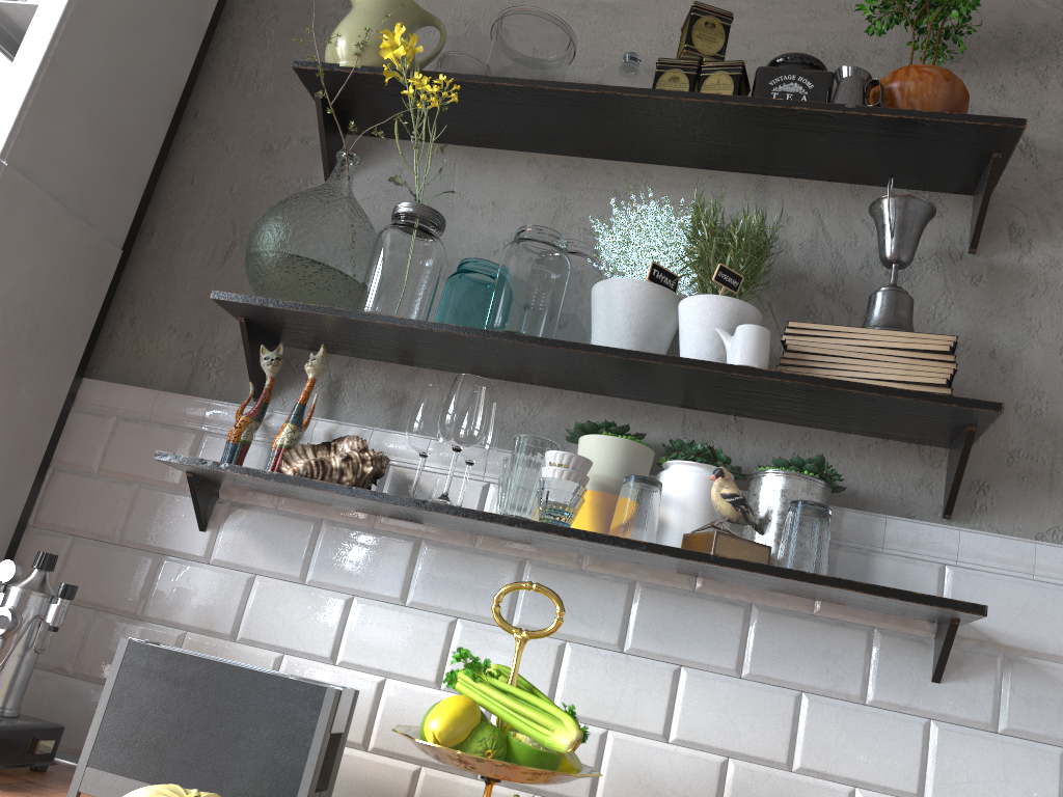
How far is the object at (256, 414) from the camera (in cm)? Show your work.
Opposite edges: (279, 343), (234, 465)
Real size: about 23.7 cm
Size in the image = sqrt((279 - 234)^2 + (465 - 343)^2) = 130 px
Focal length: about 920 px
Depth = focal length * real size / size in the image = 920 * 23.7 / 130 = 167.7 cm
